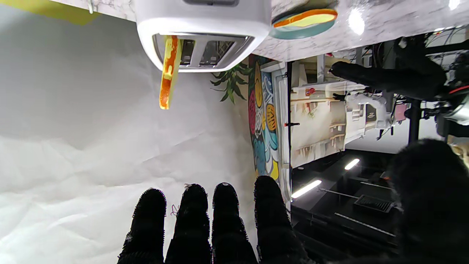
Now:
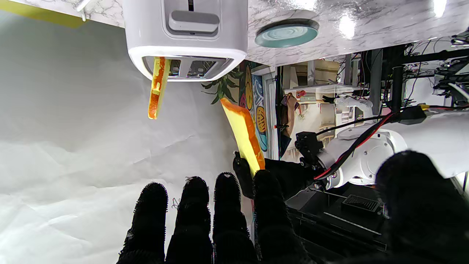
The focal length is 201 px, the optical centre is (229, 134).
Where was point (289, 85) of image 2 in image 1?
[298, 83]
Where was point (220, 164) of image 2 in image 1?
[231, 163]
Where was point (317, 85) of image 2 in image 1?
[327, 82]
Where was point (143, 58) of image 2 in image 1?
[154, 37]
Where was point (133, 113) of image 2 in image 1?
[142, 110]
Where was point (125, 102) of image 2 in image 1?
[134, 99]
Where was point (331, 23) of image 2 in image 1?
[350, 10]
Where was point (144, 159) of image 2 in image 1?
[154, 157]
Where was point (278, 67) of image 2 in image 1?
[288, 63]
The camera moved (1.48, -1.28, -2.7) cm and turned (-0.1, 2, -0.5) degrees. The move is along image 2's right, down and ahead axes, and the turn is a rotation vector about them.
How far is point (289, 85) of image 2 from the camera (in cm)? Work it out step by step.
Match in image 1: (298, 83)
Lens distortion: small
With the camera's turn undone = (298, 83) rotated by (0.1, -2, 0.5) degrees = (291, 84)
Shift in x = 291 - 289 = 2 px, too small to triangulate
Estimated depth ≈ 273.4 cm
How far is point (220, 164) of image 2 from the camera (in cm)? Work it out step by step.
Match in image 1: (231, 163)
Lens distortion: small
With the camera's turn undone = (231, 163) rotated by (0.1, -2, 0.5) degrees = (224, 163)
Shift in x = 224 - 220 = 4 px, too small to triangulate
Estimated depth ≈ 105.4 cm
